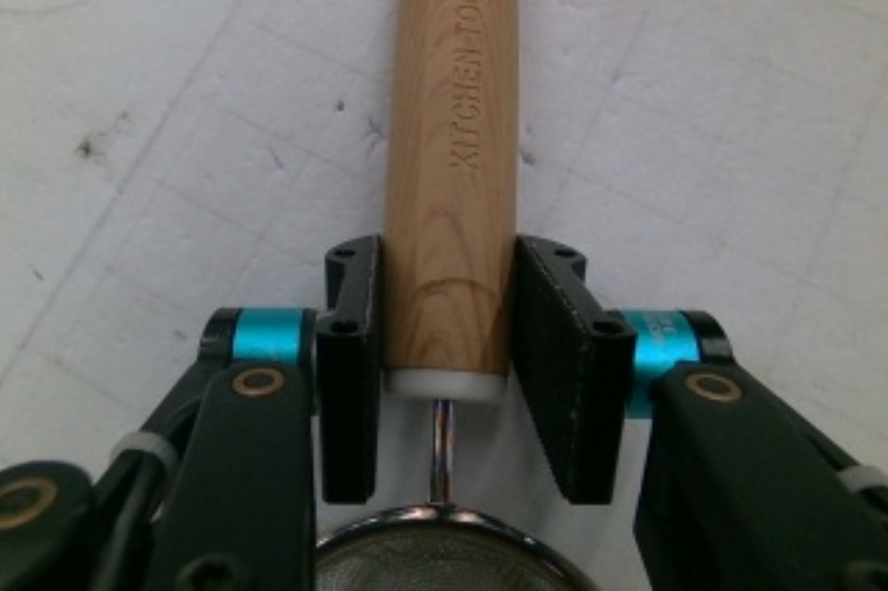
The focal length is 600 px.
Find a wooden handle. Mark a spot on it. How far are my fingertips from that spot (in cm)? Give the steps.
Where the fingertips would meet: at (443, 298), depth ≈ 11.4 cm
Wooden handle: at (453, 101), depth ≈ 9.1 cm
Forward = object depth - fingertip depth = 9.1 - 11.4 = -2.3 cm
Right of the fingertips ≈ 0.0 cm
Down from the fingertips ≈ -3.1 cm
Total distance = √(forward² + right² + down²) = √((-2.3)² + 0.0² + (-3.1)²) = 3.9 cm
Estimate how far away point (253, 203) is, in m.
0.119
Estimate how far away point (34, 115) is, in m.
0.125
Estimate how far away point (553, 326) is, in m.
0.076
